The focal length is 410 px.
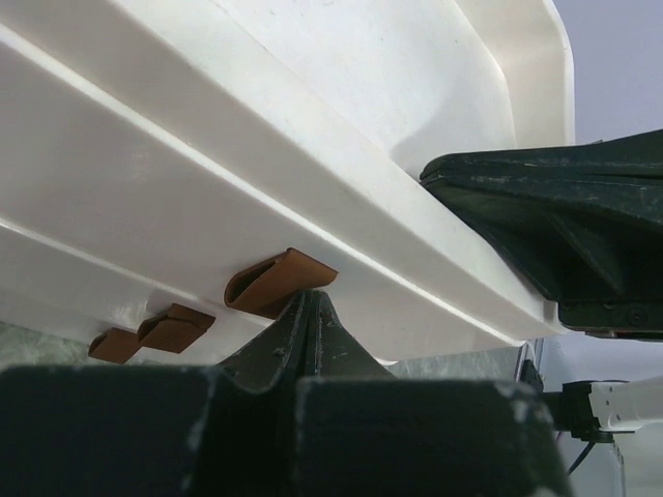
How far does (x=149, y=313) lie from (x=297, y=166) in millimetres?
122

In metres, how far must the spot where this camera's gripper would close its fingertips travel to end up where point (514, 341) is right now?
0.09

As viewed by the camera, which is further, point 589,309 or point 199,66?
point 589,309

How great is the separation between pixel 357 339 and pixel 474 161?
9.5cm

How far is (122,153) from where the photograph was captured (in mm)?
90

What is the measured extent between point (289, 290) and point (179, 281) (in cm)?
4.2

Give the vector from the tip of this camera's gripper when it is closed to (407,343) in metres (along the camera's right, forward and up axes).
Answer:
(0.040, 0.031, -0.023)

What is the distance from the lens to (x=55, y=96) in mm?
78

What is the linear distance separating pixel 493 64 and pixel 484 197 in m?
0.18

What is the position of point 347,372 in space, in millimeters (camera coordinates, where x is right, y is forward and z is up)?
(3, 78, -23)

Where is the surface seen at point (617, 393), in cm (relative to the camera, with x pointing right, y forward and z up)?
(39.1, 54.5, -19.4)

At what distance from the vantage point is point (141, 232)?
11.8 centimetres

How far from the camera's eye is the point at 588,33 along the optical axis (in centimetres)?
62.4

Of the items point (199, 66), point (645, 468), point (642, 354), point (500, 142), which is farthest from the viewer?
point (645, 468)

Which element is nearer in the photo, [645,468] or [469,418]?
[469,418]

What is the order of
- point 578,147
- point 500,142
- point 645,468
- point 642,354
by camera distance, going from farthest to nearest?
point 645,468 > point 642,354 > point 500,142 > point 578,147

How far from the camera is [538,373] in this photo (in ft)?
2.57

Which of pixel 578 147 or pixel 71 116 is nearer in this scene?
pixel 71 116

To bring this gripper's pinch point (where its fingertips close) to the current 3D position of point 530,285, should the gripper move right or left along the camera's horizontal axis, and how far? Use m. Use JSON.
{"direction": "right", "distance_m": 0.082}

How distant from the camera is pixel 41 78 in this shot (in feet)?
0.24

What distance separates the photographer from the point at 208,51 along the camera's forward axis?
73mm

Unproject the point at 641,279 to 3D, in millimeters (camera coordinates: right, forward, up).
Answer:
(102, 131, -9)

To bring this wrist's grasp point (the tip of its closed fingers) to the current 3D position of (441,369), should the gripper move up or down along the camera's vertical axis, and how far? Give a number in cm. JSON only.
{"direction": "down", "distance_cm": 14.4}

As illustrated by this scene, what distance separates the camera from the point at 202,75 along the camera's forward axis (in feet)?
0.24

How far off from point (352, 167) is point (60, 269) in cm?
11.8

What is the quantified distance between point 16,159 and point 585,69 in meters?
0.79

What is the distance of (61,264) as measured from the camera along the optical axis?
142mm
